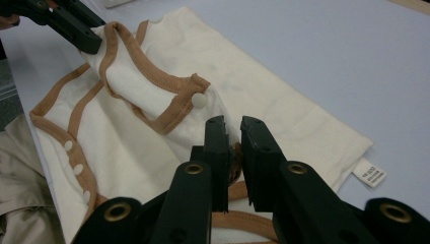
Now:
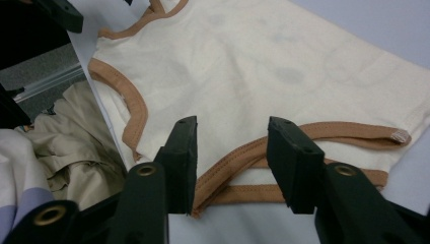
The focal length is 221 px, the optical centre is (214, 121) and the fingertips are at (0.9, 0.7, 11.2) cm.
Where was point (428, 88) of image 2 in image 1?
[346, 144]
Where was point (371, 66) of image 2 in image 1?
[304, 120]
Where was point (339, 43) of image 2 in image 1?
[278, 94]
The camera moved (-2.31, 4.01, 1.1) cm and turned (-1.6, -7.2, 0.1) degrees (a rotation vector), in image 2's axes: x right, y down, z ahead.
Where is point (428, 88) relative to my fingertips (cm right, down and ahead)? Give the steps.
In image 1: (346, 144)
Lens distortion: small
Corrected for the turn = (346, 144) rotated by (1.6, 7.2, -0.1) degrees = (387, 139)
Disparity in y = 139 - 88 = 51 px
Pixels from centre = 139 - 121 = 18 px
Depth = (focal length * move down - pixels from centre * move ahead) / disparity = (221 * 4.01 - 18 * 1.1) / 51 = (886.21 - 19.8) / 51 = 866.41 / 51 = 17.0 cm
Right of the camera ~ 16.6 cm
Down from the camera ~ -2.6 cm
From the fingertips = (right, down, depth) - fingertips = (16.6, -2.6, 17.0) - (0.9, 0.7, 11.2) = (15.7, -3.3, 5.8) cm
Would the fingertips close on that exact spot? no
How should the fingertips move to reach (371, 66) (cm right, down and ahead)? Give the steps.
In image 1: (304, 120)
Lens distortion: small
Corrected for the turn = (304, 120) rotated by (1.6, 7.2, -0.1) degrees = (338, 113)
Disparity in y = 113 - 66 = 47 px
Pixels from centre = 113 - 121 = -8 px
Depth = (focal length * move down - pixels from centre * move ahead) / disparity = (221 * 4.01 - (-8) * 1.1) / 47 = (886.21 - (-8.8)) / 47 = 895.01 / 47 = 19.0 cm
Right of the camera = (x - centre x) * depth / focal length = (371 - 214) * 19.0 / 221 = 13.5 cm
Down from the camera = (y - centre y) * depth / focal length = (66 - 121) * 19.0 / 221 = -4.7 cm
From the fingertips = (right, down, depth) - fingertips = (13.5, -4.7, 19.0) - (0.9, 0.7, 11.2) = (12.6, -5.4, 7.8) cm
Would the fingertips close on that exact spot? no
